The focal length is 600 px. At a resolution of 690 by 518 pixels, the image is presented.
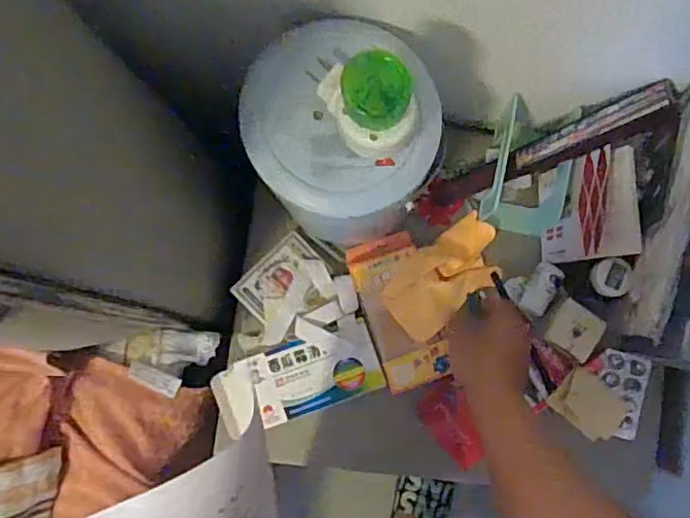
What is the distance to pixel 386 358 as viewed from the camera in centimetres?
63.0

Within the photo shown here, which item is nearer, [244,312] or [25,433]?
[25,433]

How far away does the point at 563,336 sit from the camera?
1.949 feet

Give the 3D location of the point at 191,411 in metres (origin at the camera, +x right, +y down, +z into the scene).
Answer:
(-0.144, 0.149, 0.615)

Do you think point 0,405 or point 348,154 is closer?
point 348,154

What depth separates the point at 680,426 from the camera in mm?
625

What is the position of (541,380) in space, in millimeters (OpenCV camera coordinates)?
(217, 134, 631)

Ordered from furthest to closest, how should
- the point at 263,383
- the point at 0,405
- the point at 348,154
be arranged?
the point at 263,383 > the point at 0,405 > the point at 348,154

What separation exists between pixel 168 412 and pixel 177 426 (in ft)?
0.068

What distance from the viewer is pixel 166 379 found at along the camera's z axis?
58.2 cm

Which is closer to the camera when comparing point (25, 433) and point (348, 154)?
point (348, 154)

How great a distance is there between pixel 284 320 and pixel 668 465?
46.1 centimetres

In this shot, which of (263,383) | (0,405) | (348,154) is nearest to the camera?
(348,154)

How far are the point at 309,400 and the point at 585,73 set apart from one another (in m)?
0.434

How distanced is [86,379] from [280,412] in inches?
6.87

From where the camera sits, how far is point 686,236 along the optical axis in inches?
19.88

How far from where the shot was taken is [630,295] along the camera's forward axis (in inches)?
21.86

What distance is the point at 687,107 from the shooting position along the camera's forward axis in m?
0.499

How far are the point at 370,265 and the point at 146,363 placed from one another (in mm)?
230

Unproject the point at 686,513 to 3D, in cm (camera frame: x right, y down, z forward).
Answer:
(37.1, 27.7, 59.3)

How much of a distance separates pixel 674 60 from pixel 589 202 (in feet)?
0.484

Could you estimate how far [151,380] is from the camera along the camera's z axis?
0.579 metres

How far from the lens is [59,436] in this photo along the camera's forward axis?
562 mm
